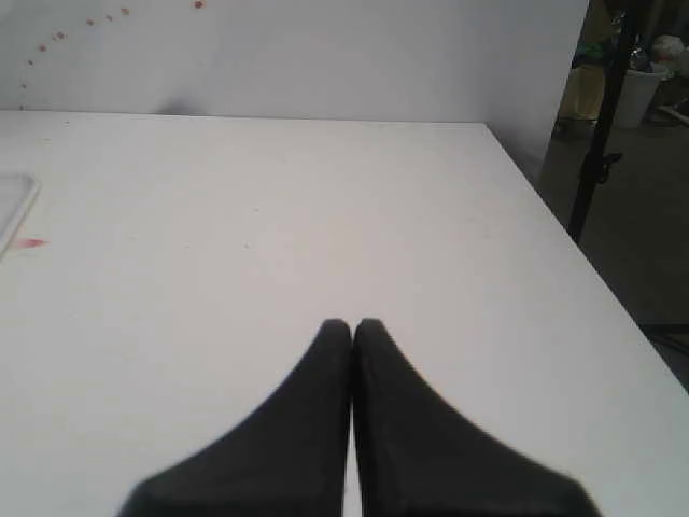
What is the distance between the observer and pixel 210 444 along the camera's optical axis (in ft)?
0.967

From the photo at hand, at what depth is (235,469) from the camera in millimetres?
60

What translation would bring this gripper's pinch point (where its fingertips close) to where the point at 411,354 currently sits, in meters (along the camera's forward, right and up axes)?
(0.238, 0.044, -0.046)

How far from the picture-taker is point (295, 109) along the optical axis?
0.689 m

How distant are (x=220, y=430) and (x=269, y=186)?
11.33 inches

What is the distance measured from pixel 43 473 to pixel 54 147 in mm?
413

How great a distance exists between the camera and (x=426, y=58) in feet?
2.143

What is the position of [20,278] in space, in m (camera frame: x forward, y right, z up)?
(0.400, -0.241, -0.031)

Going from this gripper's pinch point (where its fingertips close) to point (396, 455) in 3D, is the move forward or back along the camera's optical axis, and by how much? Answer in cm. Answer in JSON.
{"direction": "back", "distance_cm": 5.6}

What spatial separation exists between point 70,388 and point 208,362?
8.0 centimetres

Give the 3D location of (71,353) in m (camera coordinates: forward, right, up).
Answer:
(0.342, -0.174, -0.075)

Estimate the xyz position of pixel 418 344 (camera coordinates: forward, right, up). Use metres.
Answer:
(0.367, 0.052, -0.074)

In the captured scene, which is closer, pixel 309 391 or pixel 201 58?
pixel 309 391

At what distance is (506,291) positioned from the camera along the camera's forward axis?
1.380 ft

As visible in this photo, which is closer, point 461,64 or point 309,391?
point 309,391

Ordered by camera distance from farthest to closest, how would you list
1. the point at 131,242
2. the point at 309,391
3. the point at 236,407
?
the point at 131,242 → the point at 236,407 → the point at 309,391

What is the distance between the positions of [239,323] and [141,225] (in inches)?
6.21

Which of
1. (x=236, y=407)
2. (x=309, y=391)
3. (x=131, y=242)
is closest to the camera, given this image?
(x=309, y=391)

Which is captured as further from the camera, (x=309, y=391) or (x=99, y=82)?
(x=99, y=82)

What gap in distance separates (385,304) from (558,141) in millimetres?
2433

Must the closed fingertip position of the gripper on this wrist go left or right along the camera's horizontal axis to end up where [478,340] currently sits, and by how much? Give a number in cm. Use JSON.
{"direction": "right", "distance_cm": 9.3}

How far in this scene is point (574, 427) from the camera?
317mm

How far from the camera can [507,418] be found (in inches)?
12.59

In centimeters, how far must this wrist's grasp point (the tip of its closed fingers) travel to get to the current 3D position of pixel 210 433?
21.0

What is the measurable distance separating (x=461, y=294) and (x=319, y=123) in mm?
357

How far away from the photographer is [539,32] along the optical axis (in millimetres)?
632

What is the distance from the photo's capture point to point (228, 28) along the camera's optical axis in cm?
62.9
